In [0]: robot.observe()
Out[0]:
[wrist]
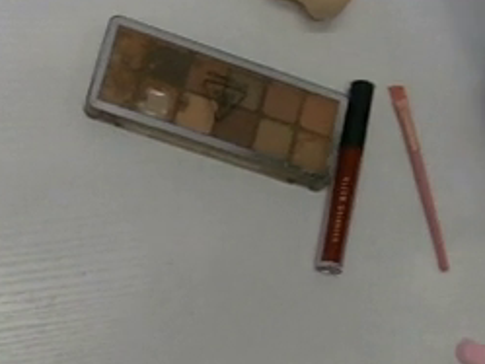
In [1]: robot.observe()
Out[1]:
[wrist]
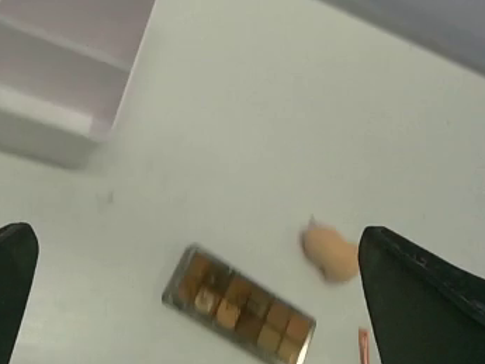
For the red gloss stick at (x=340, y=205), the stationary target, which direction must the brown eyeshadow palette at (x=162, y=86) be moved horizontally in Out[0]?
right
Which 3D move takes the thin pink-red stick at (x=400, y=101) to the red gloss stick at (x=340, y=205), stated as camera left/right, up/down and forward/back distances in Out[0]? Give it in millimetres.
left by 39; down by 59; back by 25
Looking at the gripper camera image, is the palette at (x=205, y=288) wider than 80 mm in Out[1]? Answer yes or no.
No
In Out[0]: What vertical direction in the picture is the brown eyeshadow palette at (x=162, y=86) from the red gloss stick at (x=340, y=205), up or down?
up
